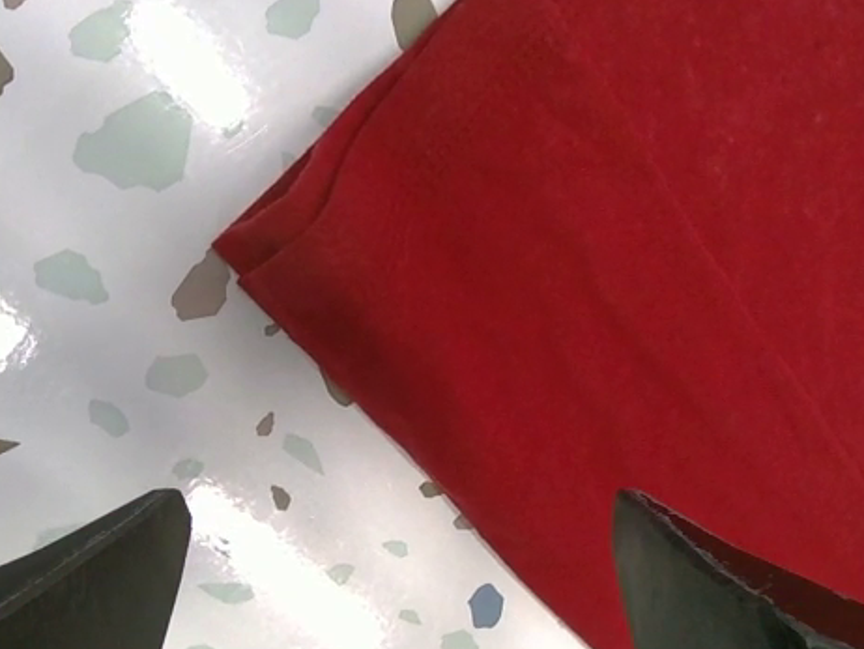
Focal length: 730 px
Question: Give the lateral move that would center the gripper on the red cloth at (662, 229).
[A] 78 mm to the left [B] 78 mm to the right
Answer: [B]

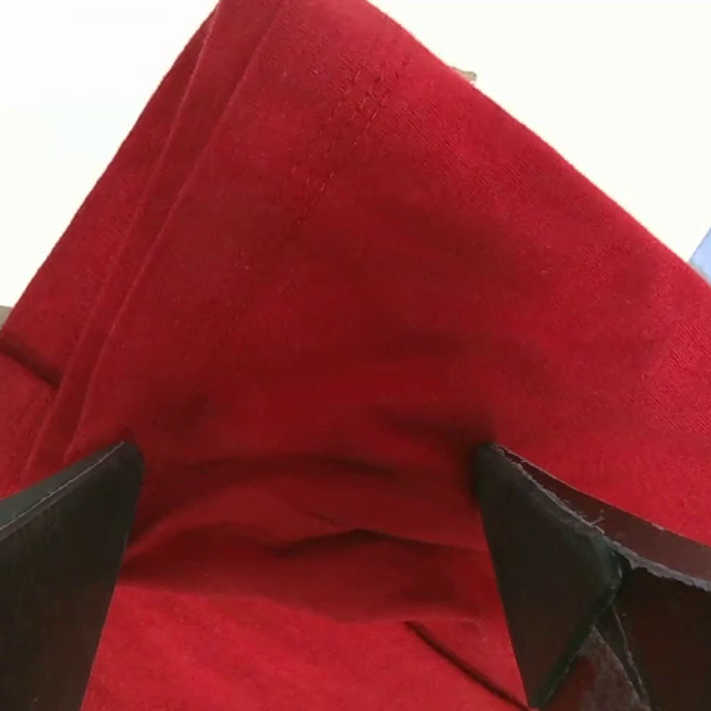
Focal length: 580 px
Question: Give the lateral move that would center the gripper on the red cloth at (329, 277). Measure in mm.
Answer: 7 mm to the right.

